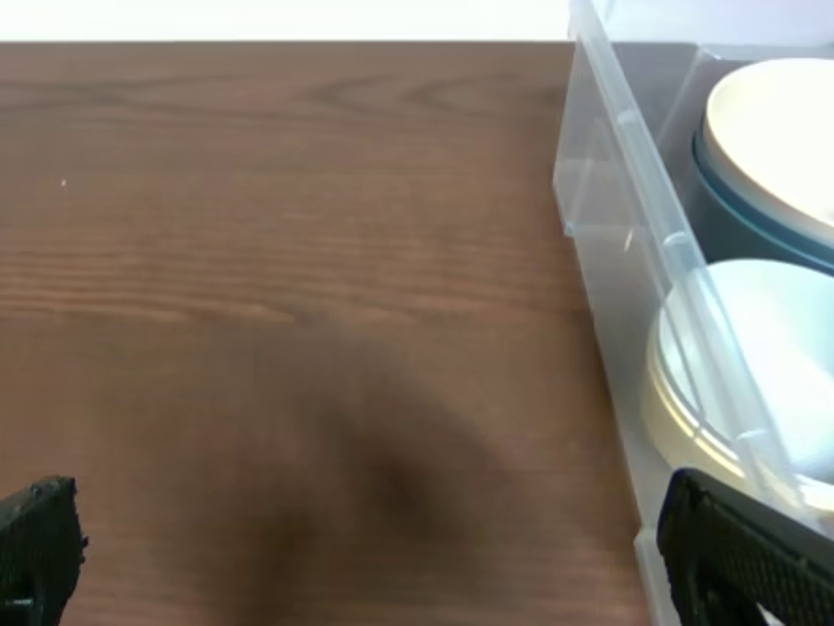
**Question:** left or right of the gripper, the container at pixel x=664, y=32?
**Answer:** Looks like right.

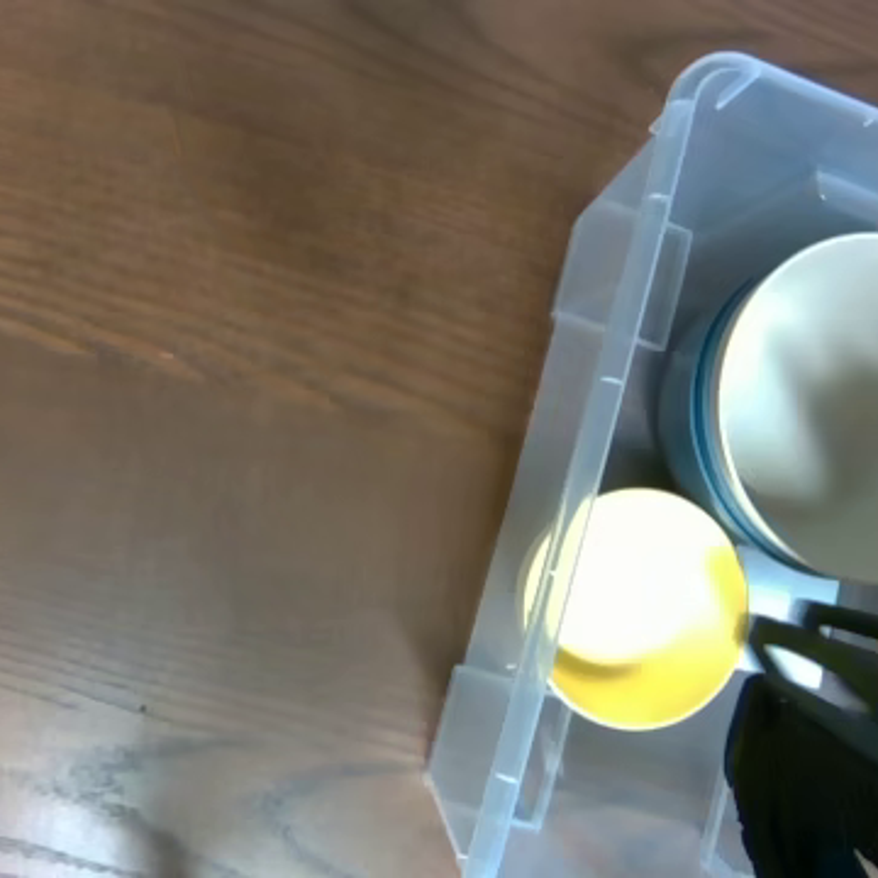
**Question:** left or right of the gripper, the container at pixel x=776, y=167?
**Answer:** Looks like right.

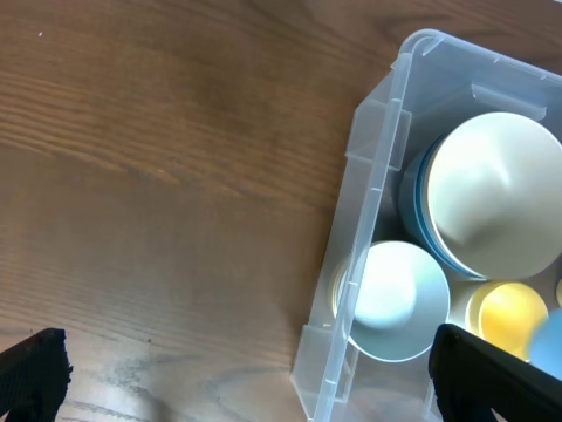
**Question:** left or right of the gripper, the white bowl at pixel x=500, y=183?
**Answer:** Looks like right.

